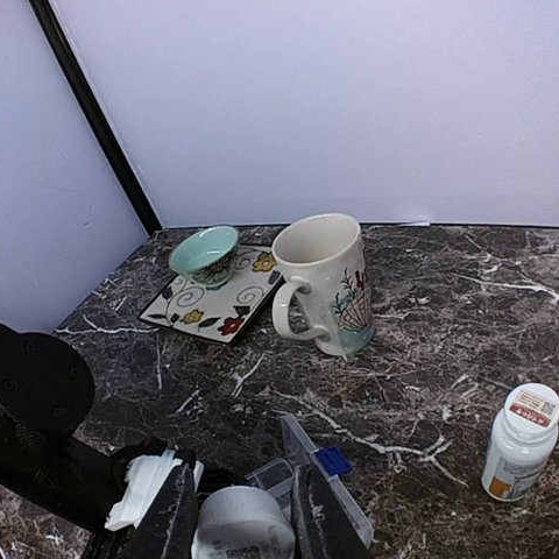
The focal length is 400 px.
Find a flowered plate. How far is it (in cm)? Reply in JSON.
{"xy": [216, 313], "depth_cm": 57.6}
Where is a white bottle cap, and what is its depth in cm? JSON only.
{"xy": [531, 414], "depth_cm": 19.6}
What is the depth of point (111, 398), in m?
0.521
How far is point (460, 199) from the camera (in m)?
0.546
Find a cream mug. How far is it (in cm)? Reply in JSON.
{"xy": [317, 238], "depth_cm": 42.9}
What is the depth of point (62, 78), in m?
0.767
